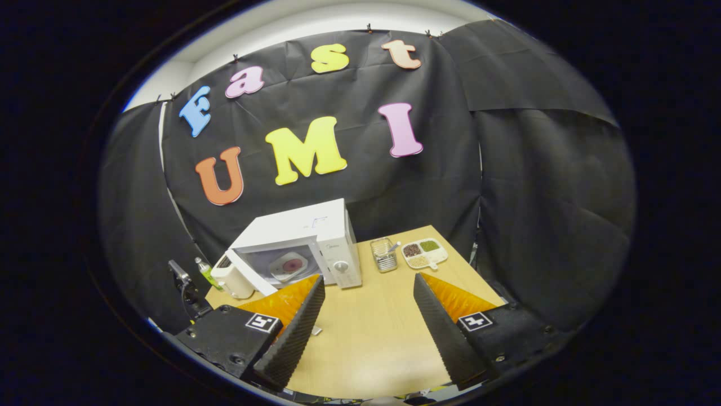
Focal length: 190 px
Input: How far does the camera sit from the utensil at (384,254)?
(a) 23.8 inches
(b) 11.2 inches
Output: (a)
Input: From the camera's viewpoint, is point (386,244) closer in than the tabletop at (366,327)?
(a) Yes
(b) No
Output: (b)
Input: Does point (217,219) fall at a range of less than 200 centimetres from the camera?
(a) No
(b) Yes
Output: (b)
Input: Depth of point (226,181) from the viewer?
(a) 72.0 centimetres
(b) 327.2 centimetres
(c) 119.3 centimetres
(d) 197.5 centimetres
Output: (a)
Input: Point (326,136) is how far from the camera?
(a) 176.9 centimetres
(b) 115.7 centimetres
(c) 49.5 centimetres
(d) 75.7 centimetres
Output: (d)
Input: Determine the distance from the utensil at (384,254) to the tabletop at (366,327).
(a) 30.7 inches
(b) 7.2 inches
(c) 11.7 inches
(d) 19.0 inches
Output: (c)
